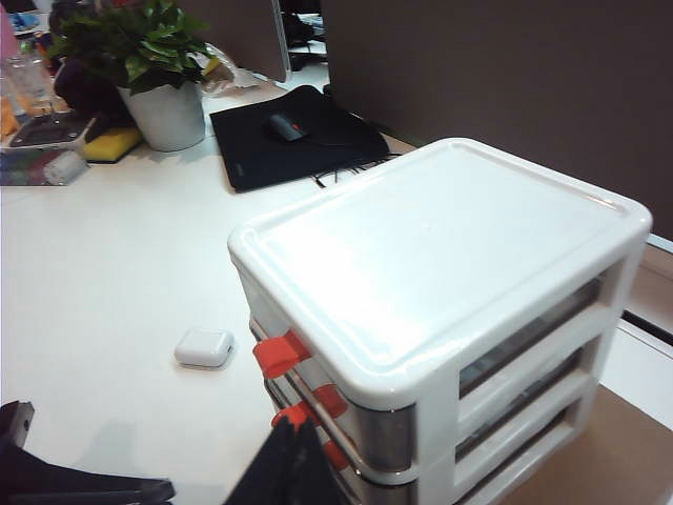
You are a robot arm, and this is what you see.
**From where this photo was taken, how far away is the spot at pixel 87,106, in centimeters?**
100.5 centimeters.

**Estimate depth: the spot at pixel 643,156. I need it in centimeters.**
51.5 centimeters.

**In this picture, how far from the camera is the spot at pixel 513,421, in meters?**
0.239 meters.

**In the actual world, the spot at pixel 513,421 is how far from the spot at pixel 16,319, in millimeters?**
595 millimeters.

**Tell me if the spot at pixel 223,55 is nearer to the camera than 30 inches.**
No.

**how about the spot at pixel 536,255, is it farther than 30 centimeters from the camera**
No.

